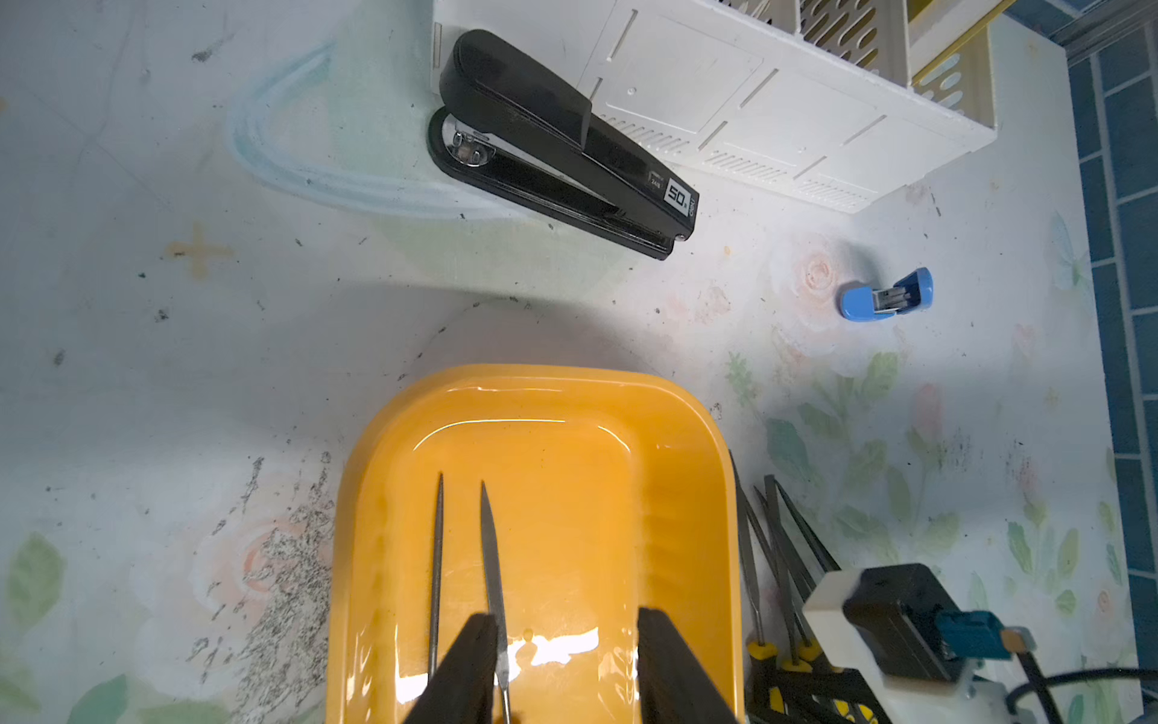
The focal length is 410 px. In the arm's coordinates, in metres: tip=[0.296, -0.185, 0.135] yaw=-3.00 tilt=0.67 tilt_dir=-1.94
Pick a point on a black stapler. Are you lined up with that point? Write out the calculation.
Black stapler: pixel (512, 116)
Where the gripper would land if it went straight down: (479, 517)
Offset right in the picture: about 0.002 m
Offset up in the picture: about 0.169 m
Picture right, in the arm's axes = (cos(yaw), sin(yaw)) = (cos(-3.00), sin(-3.00)) = (-0.990, -0.141)
Picture up, in the arm's axes = (-sin(yaw), cos(yaw)) = (0.141, -0.990)
Move = offset right * picture right + offset up * picture up = 0.002 * (-0.990, -0.141) + 0.169 * (0.141, -0.990) = (0.022, -0.168) m
New position = tip + move = (0.296, -0.185) + (0.022, -0.168) = (0.318, -0.353) m
Length of the move = sqrt(0.022^2 + (-0.168)^2) = 0.169 m
Lined up (within 0.02 m)? 0.169 >= 0.02, so no
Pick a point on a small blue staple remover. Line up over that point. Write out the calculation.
Small blue staple remover: pixel (866, 305)
Where the gripper would land if it went straight down: (479, 517)
Offset right in the picture: about 0.286 m
Offset up in the picture: about 0.132 m
Picture right, in the arm's axes = (cos(yaw), sin(yaw)) = (cos(-3.00), sin(-3.00)) = (-0.990, -0.141)
Picture up, in the arm's axes = (-sin(yaw), cos(yaw)) = (0.141, -0.990)
Move = offset right * picture right + offset up * picture up = 0.286 * (-0.990, -0.141) + 0.132 * (0.141, -0.990) = (-0.265, -0.171) m
New position = tip + move = (0.296, -0.185) + (-0.265, -0.171) = (0.031, -0.356) m
Length of the move = sqrt((-0.265)^2 + (-0.171)^2) = 0.315 m
Already lined up (within 0.02 m)? 0.315 >= 0.02, so no
